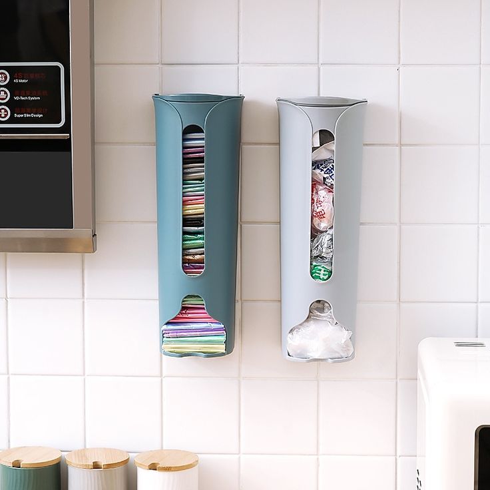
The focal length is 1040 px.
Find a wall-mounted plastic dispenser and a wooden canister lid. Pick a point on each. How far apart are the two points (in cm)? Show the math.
Wall-mounted plastic dispenser: at (319, 225), depth: about 132.5 cm
Wooden canister lid: at (166, 460), depth: about 137.6 cm
Difference across the image: about 36.8 cm
Depth difference = 137.6 - 132.5 = 5.1 cm
Total distance = sqrt(difference across the image^2 + depth difference^2) = sqrt(36.8^2 + 5.1^2) = 37.2 cm
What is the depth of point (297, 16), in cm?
139.4
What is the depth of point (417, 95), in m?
1.39
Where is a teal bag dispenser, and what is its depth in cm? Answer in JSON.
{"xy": [215, 212], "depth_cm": 133.3}
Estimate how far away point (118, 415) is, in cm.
143.9
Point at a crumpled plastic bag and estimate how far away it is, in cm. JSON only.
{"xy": [320, 336], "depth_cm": 133.4}
